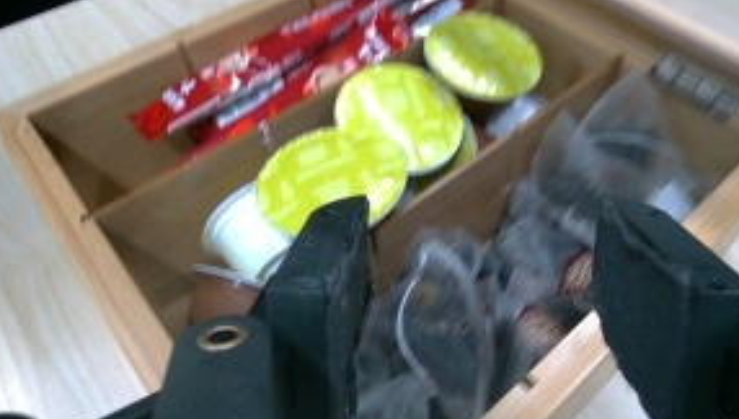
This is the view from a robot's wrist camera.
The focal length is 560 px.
So is the spot at (357, 122) further from the camera than 5 inches, would you say? yes
depth from camera for the spot at (425, 311)
Use a full sentence. The spot at (425, 311) has a depth from the camera of 6.3 inches.
camera to the spot at (148, 148) distance pls
Use a full sentence. The z-distance from the camera to the spot at (148, 148) is 11.0 inches.
the depth at the spot at (636, 120)? Use a full sentence. Along the camera's viewing axis, the spot at (636, 120) is 8.3 inches out.
How far away does the spot at (169, 179) sit from the point where this was shot? Use a full sentence. The range from the camera to the spot at (169, 179) is 8.3 inches.
In terms of depth, which comes first from the camera: the spot at (378, 231) or the spot at (270, 334)? Use a full sentence. Comparing the spot at (378, 231) with the spot at (270, 334), the nearer to the camera is the spot at (270, 334).
Give an estimate of the distance between the spot at (636, 120) and the spot at (425, 311). Use a full sentence. A straight line from the spot at (636, 120) to the spot at (425, 311) would be 4.8 inches long.
